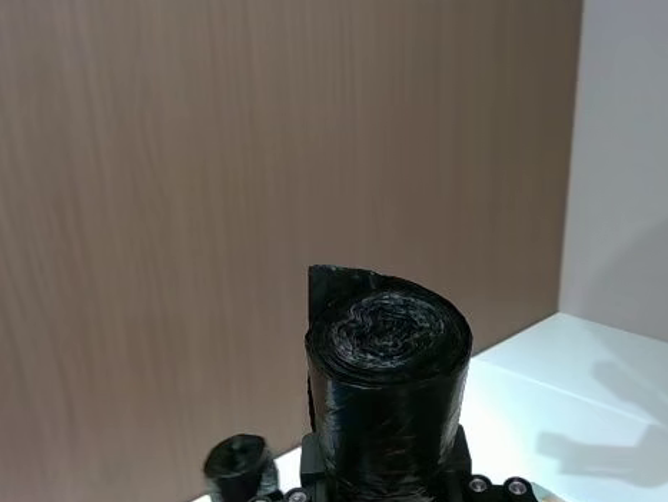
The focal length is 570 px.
the roll @ (389, 378) depth estimate: 15 centimetres
est. distance the roll @ (389, 378) to point (276, 233): 42 centimetres
point (140, 35) or point (444, 13) in front: Point (140, 35)
depth to point (107, 47): 43 centimetres
point (276, 233) depth from viewpoint: 56 centimetres
distance camera to point (425, 233): 69 centimetres
